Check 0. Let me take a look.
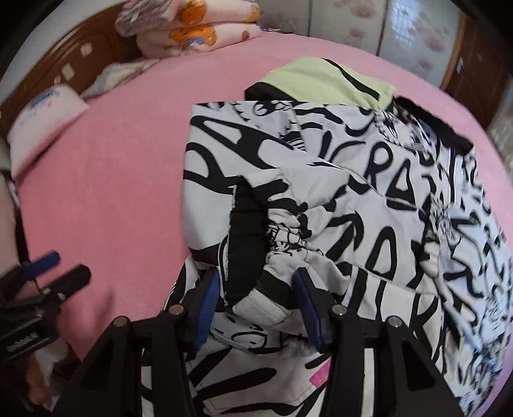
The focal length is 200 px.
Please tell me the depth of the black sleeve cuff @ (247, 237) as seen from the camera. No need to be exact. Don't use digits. twelve centimetres
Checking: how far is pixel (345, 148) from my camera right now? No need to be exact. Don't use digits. twenty-two centimetres
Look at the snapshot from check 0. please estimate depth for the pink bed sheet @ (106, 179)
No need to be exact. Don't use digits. twenty-four centimetres
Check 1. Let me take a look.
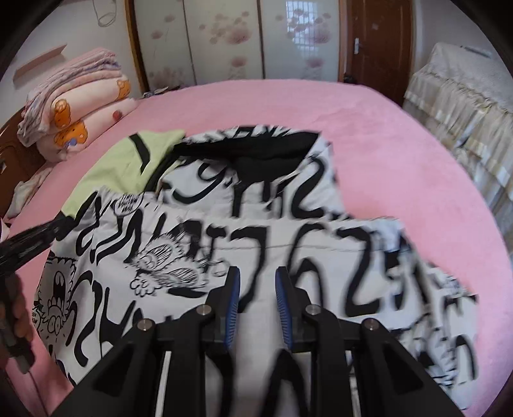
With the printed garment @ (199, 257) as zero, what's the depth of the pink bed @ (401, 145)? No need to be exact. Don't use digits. eighteen centimetres
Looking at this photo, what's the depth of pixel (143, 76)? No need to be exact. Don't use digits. one hundred forty-six centimetres
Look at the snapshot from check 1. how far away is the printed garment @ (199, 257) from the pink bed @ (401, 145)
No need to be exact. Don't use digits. fifty-two centimetres
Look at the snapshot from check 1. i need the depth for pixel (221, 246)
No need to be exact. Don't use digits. twenty-one centimetres
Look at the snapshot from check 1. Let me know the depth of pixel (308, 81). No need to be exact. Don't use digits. ninety centimetres
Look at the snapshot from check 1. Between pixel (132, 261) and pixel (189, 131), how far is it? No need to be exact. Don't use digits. forty-one centimetres
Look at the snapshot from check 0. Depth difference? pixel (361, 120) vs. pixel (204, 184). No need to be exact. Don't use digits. eleven centimetres
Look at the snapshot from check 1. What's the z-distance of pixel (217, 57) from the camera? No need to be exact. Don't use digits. one hundred thirty-four centimetres
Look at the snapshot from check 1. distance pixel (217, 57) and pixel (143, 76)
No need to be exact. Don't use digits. ninety-two centimetres
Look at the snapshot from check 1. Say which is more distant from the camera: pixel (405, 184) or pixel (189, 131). pixel (189, 131)
